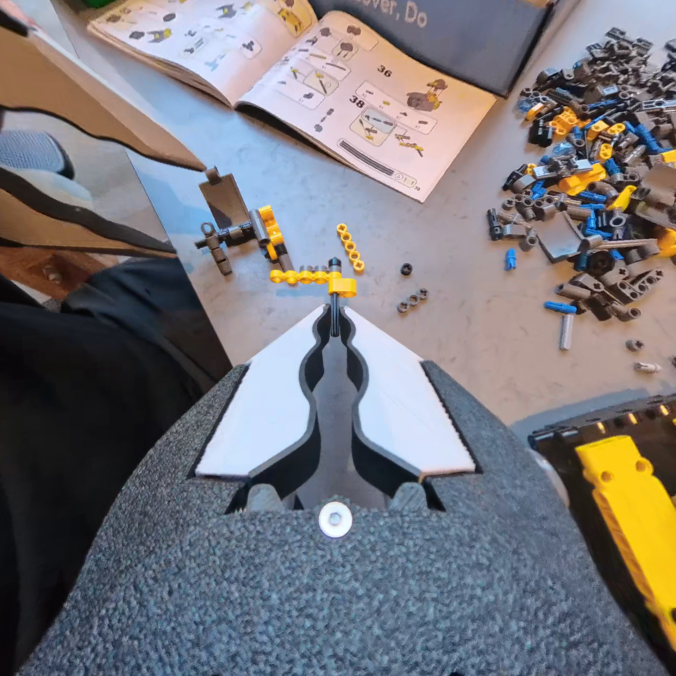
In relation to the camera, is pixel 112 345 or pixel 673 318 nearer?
pixel 673 318

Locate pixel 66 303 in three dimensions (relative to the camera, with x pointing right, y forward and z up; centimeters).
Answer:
(-30.9, 32.3, 3.9)

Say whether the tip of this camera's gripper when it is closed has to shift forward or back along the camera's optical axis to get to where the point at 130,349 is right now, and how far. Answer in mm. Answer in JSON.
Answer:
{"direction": "forward", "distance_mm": 85}

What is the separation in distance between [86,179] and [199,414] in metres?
1.521

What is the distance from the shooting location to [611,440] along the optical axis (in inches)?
4.92

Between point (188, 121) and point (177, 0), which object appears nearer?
point (188, 121)

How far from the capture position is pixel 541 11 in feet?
0.615

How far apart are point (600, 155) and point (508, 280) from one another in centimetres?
13.0

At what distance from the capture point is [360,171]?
0.219 m

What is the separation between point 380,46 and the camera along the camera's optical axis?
0.808 feet

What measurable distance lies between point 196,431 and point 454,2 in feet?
1.063

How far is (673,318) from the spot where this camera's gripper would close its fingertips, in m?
0.214

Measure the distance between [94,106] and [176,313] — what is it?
0.213 metres

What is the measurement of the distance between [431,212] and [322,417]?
164 millimetres

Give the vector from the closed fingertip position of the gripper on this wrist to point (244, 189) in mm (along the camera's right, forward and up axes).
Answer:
(-72, 66, 100)

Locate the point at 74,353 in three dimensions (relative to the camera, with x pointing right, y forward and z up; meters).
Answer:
(-0.176, 0.189, -0.010)

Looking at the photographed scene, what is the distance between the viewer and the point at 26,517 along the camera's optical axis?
125mm

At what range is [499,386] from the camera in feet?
0.559

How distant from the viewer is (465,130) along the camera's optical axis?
0.749 ft

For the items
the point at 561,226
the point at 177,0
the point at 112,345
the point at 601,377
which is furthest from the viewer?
the point at 177,0

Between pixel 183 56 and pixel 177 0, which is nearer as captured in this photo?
pixel 183 56

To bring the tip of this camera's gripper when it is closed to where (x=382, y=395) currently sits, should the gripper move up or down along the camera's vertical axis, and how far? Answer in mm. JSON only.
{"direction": "down", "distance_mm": 31}

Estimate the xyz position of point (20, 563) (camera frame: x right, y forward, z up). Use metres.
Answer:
(-0.133, 0.119, -0.095)

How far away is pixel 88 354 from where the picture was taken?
0.197 metres

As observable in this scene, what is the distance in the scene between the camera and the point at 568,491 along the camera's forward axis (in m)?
0.135

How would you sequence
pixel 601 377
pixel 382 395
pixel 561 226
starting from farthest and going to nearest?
1. pixel 561 226
2. pixel 601 377
3. pixel 382 395

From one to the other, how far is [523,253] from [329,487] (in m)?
0.198
